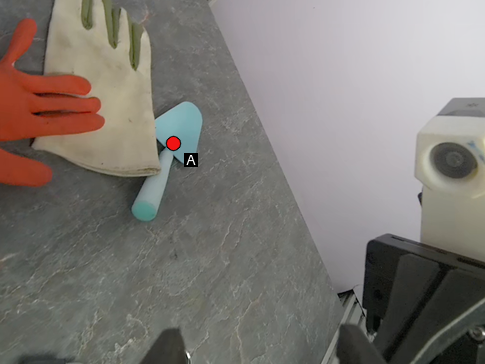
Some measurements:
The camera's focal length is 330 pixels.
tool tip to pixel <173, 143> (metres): 0.372
